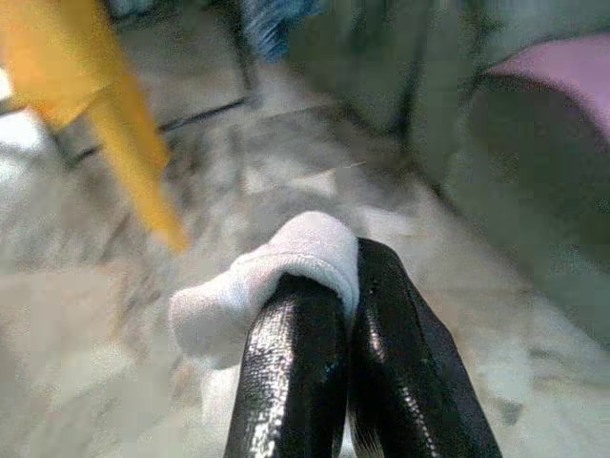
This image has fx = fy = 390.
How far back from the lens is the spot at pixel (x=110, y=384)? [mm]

The camera is 781 millimeters from the spot at pixel (x=110, y=384).

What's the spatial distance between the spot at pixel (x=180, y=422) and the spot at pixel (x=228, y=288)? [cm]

Roughly 79.5 centimeters in a straight line.

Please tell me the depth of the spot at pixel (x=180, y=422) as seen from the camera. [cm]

About 74.2 centimeters from the camera.

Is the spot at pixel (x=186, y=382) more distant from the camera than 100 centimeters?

no

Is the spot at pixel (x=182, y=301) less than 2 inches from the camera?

no

